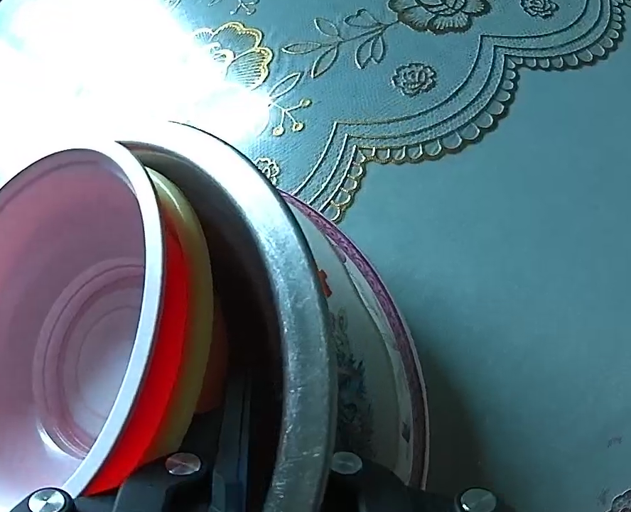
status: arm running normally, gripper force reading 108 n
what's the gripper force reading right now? 108 n
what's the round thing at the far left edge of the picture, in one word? bowl
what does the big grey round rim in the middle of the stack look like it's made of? shiny metal
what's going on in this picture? a gripper is up against a nested group of bowls and a patterned plate, all on a surface with a decorative flower and scallop design.
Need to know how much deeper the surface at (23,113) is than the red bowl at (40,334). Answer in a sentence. The depth gap between the red bowl at (40,334) and the farther surface at (23,113) is 17.9 centimeters.
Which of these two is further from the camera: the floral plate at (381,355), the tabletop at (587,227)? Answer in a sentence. Comparing the floral plate at (381,355) with the tabletop at (587,227), the object at greater depth is the tabletop.
